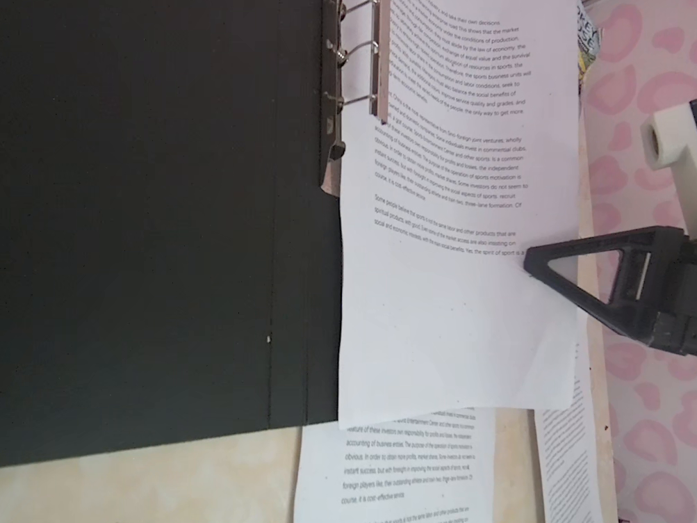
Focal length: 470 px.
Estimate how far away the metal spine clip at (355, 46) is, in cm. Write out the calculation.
True size ≈ 3.3 cm
Endpoints: (324, 46), (389, 47)
Size in pixels = √((389 - 324)² + (47 - 46)²) = 65 px
Depth = focal length × true size / size in pixels = 470 × 3.3 / 65 = 23.9 cm
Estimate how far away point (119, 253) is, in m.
0.154
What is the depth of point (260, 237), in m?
0.199
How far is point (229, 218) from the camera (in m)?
0.188
